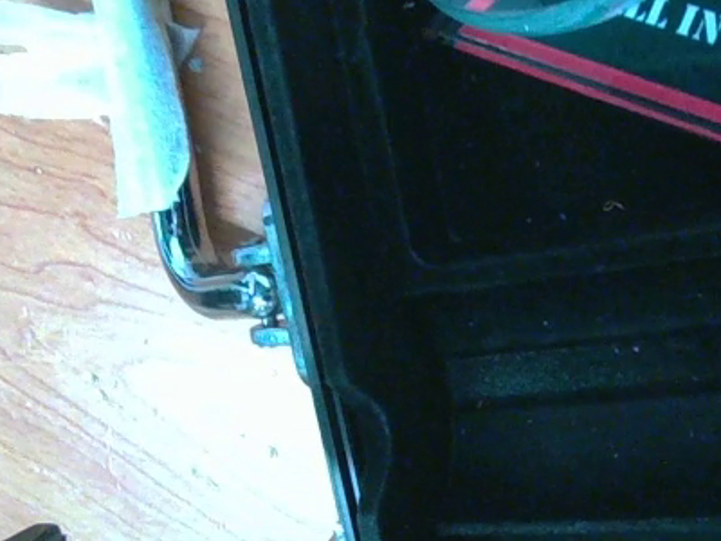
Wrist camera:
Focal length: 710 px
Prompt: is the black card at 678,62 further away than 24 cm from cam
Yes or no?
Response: No.

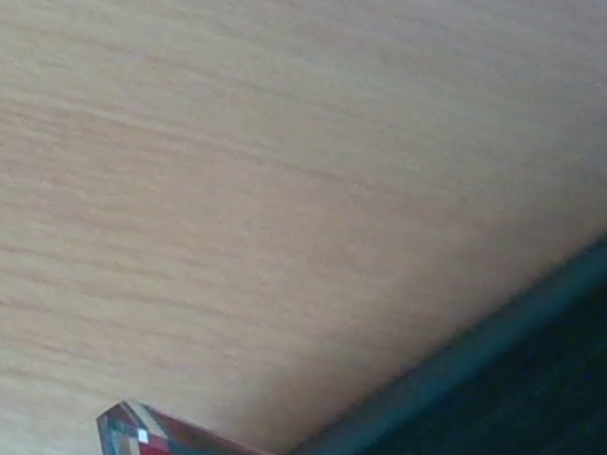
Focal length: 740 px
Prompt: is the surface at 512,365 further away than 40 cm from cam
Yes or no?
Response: No.

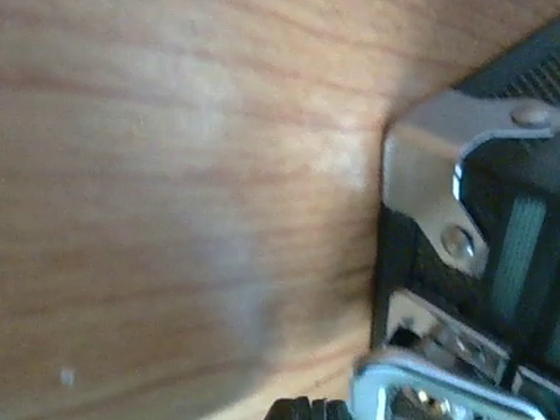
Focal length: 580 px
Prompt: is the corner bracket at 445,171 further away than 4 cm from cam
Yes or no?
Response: Yes.

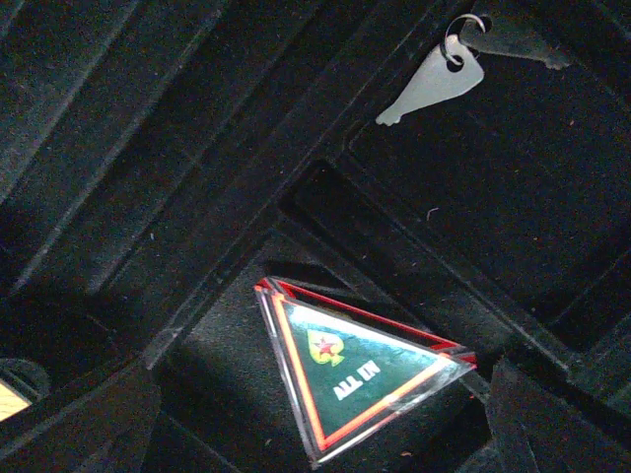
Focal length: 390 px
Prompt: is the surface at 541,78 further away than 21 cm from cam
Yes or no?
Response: No.

